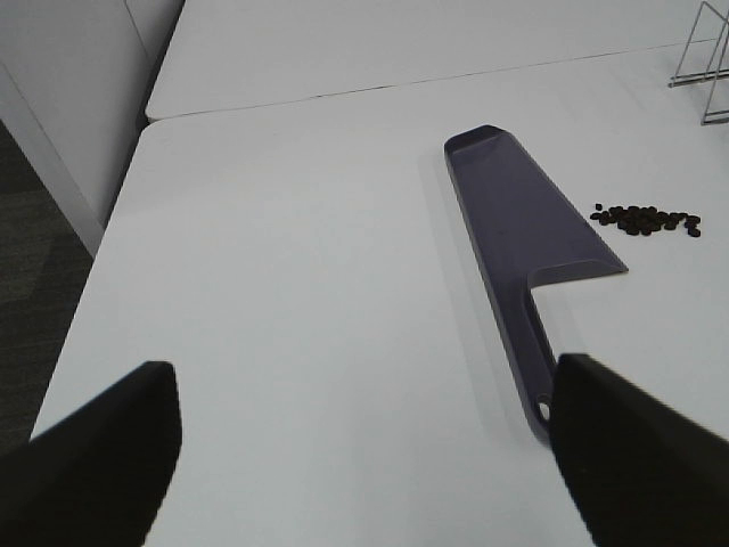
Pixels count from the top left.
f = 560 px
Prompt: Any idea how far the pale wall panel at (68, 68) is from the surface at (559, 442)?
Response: 0.598 m

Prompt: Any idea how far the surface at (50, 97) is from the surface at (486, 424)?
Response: 0.470 m

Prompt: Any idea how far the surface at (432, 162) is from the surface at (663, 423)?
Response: 0.495 m

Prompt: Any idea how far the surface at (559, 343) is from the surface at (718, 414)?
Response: 0.104 m

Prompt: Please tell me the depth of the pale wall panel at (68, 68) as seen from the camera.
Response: 0.563 m

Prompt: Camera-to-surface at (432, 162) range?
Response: 0.570 m

